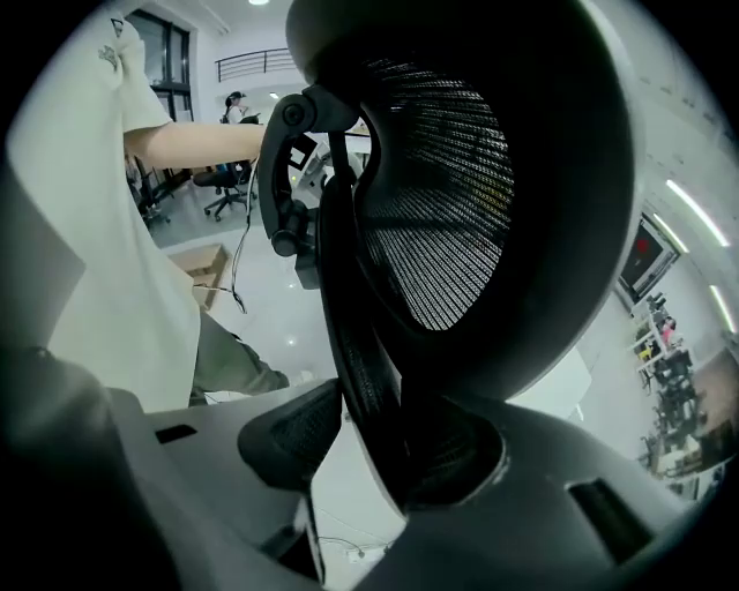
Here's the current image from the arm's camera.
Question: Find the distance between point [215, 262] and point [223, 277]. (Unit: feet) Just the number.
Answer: 0.5

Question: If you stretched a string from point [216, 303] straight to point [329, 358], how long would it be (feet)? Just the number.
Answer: 3.5

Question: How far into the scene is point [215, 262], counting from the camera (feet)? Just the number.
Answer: 4.1

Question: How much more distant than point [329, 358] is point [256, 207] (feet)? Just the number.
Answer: 2.1

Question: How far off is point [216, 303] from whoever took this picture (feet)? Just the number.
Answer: 3.9

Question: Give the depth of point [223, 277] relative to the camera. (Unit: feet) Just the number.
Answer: 4.4

